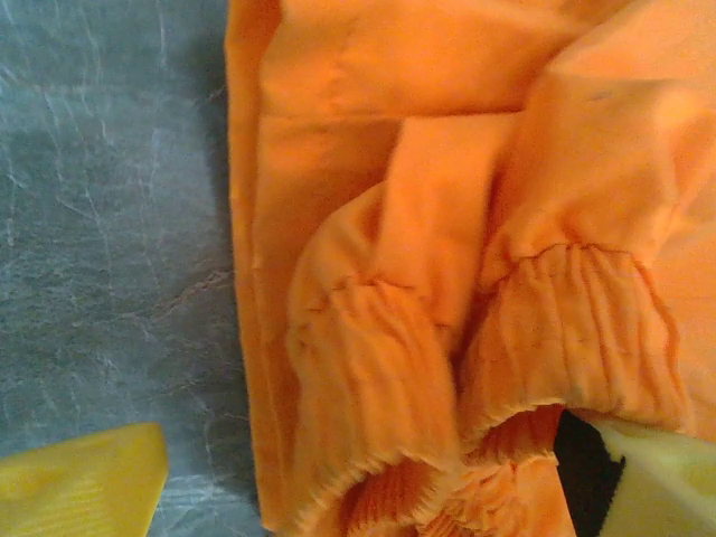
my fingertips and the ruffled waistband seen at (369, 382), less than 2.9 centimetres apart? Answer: Yes.
